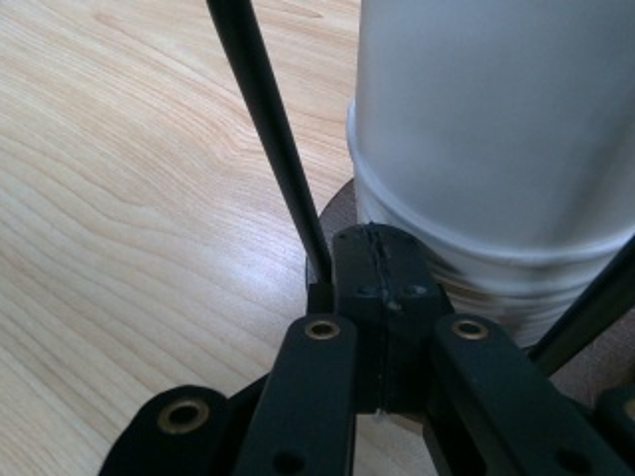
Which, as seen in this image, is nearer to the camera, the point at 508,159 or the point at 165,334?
the point at 508,159

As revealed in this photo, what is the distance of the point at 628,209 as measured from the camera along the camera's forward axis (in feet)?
0.26

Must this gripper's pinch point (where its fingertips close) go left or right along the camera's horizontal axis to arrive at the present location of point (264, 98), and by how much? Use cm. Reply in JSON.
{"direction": "left", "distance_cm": 2.3}

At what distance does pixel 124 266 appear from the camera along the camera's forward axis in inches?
7.03

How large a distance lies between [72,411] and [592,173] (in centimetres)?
16.8

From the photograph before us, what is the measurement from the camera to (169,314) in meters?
0.16

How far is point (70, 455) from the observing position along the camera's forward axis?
0.467 ft

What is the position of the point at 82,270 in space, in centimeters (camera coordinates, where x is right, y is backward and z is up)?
(-9.6, -18.0, -1.3)

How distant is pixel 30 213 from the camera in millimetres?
202

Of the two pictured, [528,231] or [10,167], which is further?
[10,167]

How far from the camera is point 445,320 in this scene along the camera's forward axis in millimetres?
70

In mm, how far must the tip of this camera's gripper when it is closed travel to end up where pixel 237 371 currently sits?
68

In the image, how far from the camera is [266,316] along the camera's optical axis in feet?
0.52

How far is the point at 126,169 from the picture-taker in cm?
20.8

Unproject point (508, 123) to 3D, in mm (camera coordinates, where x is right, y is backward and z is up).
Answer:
(32, -70, 19)

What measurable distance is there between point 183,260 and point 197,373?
0.155 feet

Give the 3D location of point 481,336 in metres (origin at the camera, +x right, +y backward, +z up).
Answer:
(0.025, -0.066, -0.015)

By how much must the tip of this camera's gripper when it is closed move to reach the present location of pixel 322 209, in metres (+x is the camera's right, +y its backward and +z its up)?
(-0.011, -0.068, 0.018)

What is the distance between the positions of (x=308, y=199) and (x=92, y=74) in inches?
8.62

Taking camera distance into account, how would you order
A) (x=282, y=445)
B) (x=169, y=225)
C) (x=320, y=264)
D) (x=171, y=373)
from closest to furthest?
(x=282, y=445), (x=320, y=264), (x=171, y=373), (x=169, y=225)

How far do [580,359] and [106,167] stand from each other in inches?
8.30

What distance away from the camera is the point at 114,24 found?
0.28 meters

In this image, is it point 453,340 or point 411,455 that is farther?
point 411,455

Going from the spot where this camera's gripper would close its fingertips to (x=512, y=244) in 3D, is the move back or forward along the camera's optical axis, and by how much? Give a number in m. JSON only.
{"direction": "back", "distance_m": 0.021}

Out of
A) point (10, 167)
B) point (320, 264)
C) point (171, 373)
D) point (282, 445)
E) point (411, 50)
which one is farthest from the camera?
point (10, 167)

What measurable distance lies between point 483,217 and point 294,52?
0.608ft
